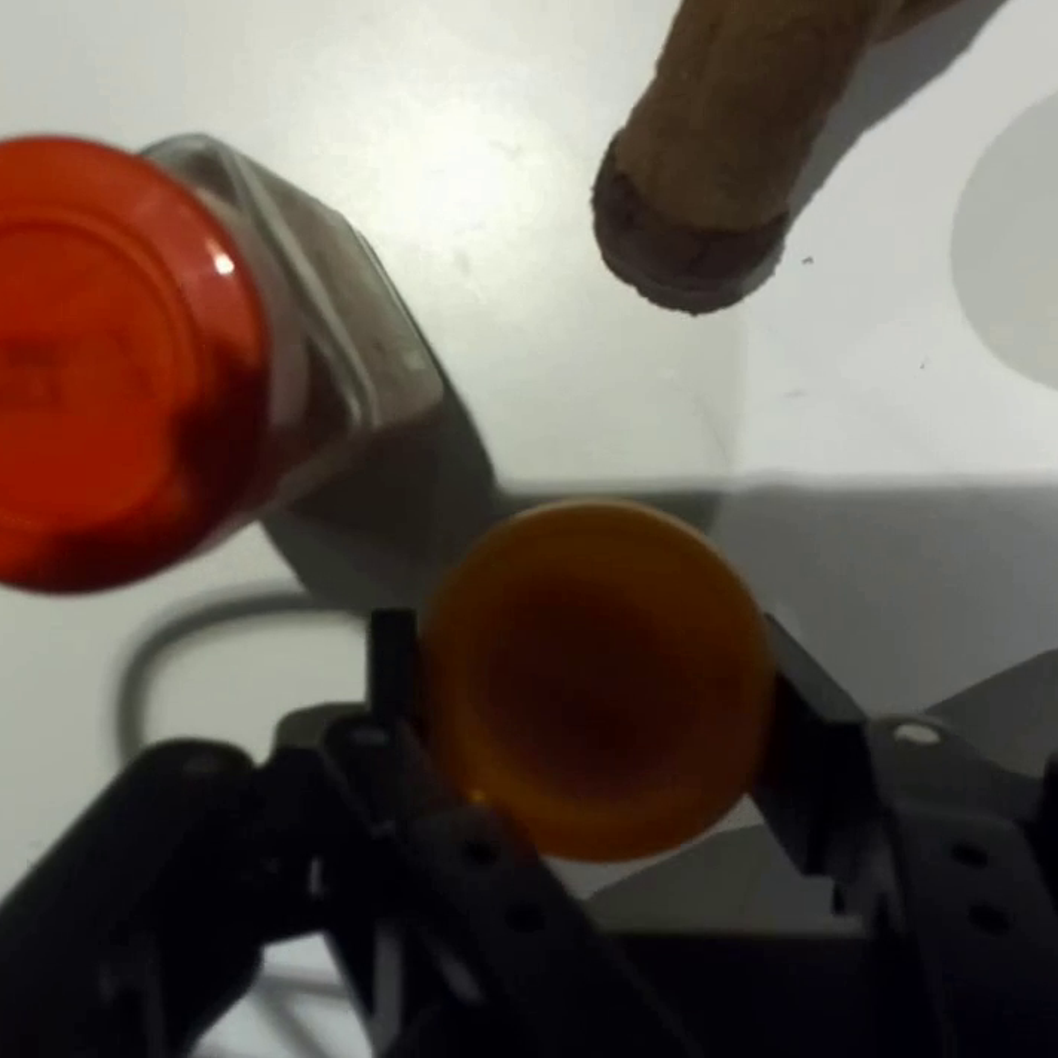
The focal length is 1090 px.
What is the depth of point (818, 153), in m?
0.185
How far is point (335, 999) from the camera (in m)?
0.228
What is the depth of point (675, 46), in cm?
15.0
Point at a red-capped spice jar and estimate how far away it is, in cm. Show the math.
Position in the image: (137, 354)
Edges: (0, 142), (222, 536)
Size in the image = √((222 - 0)² + (536 - 142)²) = 452 px
Real size ≈ 4.1 cm
Depth = focal length × real size / size in the image = 1090 × 4.1 / 452 = 9.9 cm
